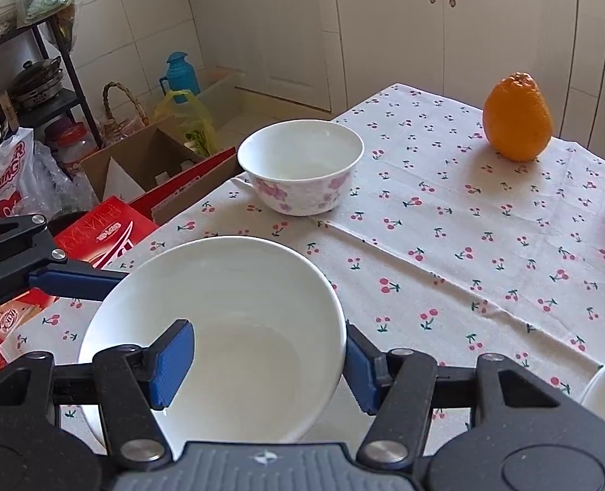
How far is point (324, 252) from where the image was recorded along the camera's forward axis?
343 mm

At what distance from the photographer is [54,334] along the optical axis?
0.302 meters

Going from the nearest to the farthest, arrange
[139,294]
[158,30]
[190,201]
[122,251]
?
1. [139,294]
2. [122,251]
3. [190,201]
4. [158,30]

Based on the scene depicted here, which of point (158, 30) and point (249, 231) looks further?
point (158, 30)

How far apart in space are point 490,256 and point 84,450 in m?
0.330

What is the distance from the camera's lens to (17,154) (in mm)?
947

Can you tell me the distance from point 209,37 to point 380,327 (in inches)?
70.81

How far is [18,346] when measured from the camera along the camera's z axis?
29.2 centimetres

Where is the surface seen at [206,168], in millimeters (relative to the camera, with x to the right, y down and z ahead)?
(-206, -168, 865)

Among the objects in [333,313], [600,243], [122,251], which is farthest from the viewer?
[122,251]

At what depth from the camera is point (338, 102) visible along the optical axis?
1445 mm

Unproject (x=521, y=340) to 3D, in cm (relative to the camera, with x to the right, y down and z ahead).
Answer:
(15.6, 6.7, 25.9)

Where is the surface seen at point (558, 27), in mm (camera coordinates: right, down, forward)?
(631, -511, 752)

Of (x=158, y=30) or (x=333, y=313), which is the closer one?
(x=333, y=313)

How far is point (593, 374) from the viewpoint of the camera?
0.227 meters

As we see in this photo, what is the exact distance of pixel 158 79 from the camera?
1707 millimetres

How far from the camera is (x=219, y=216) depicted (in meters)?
0.391

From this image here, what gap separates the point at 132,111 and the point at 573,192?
168.1 centimetres

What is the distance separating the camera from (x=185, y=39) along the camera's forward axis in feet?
5.603

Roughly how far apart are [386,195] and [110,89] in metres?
1.567

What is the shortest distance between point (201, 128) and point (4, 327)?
3.212ft

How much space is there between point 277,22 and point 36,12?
0.864 metres
